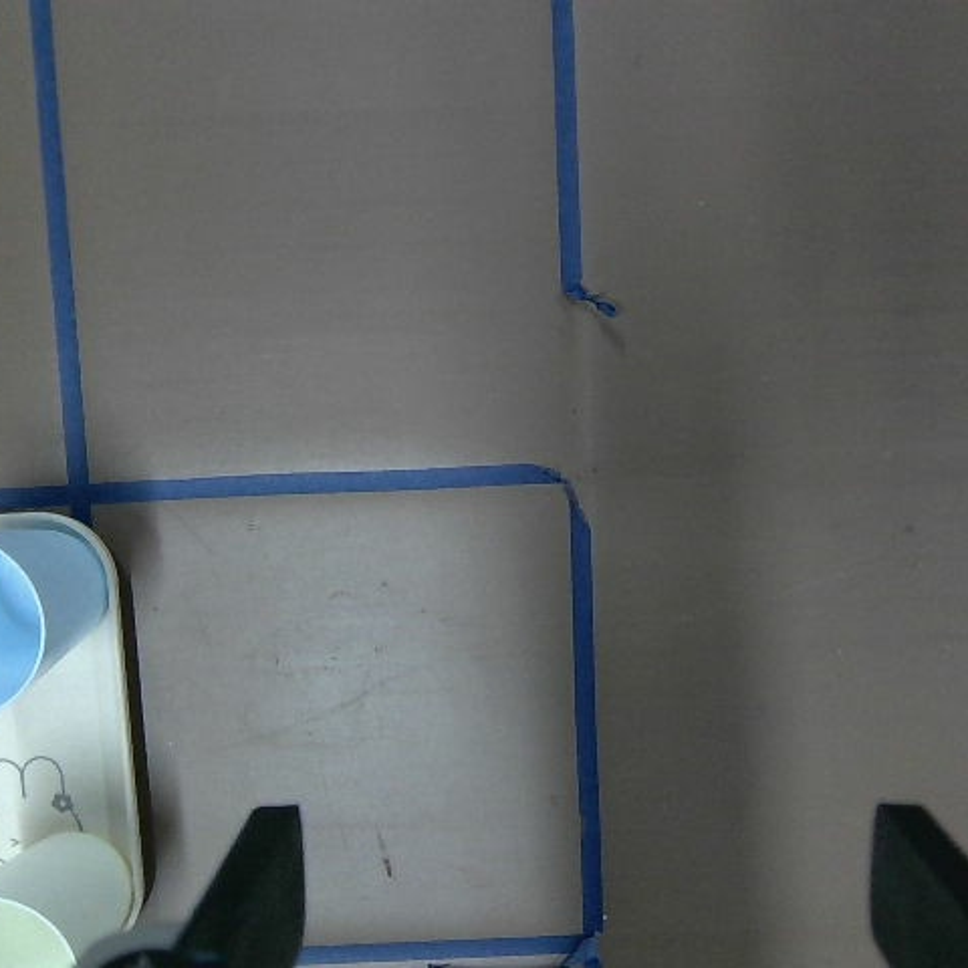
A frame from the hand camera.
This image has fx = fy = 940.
Along the gripper's pointing direction, the white cup at <19, 928> lies ahead of the fingertips by 278 millimetres.
In this image, the white cup at <19, 928> sits on the gripper's left.
Going by the hand-eye camera, the hand must shift toward the white cup at <19, 928> down.
